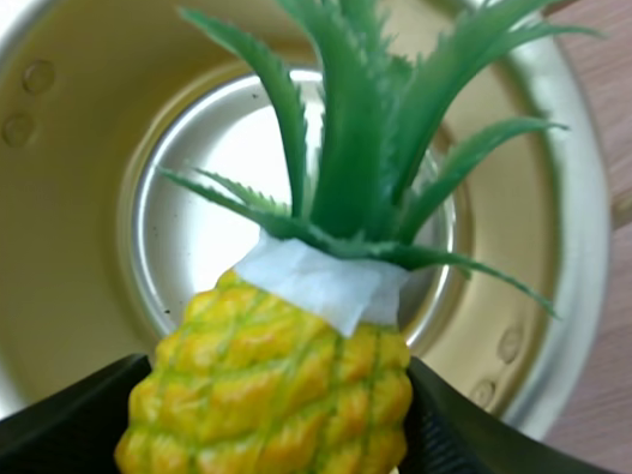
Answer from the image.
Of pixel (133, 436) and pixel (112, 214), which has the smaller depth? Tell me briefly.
Closer: pixel (133, 436)
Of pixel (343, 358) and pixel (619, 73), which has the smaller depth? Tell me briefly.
Closer: pixel (343, 358)
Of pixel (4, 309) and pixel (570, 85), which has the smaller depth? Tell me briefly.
Closer: pixel (570, 85)
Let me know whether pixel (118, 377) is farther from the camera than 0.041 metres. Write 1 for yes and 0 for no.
1
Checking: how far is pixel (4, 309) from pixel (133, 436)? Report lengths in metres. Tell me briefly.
Just about 0.07 metres.
